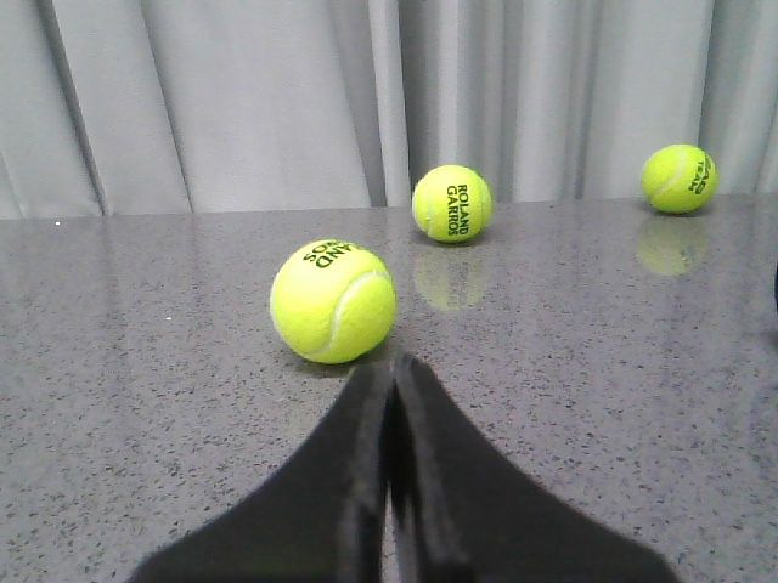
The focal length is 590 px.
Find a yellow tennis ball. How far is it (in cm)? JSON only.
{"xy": [333, 300], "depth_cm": 30.1}
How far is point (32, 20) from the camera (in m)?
0.592
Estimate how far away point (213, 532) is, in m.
0.062
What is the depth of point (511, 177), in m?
0.658
